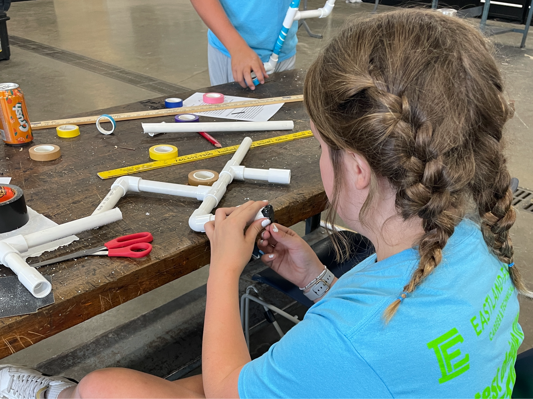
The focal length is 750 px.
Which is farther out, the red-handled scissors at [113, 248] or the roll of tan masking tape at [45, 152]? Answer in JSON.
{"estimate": "roll of tan masking tape"}

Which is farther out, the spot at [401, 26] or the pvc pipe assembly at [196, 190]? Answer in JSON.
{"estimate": "pvc pipe assembly at [196, 190]"}

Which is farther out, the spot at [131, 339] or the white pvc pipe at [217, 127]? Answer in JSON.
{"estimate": "spot at [131, 339]"}

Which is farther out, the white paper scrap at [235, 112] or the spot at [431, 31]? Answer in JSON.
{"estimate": "white paper scrap at [235, 112]"}

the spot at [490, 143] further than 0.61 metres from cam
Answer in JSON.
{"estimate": true}

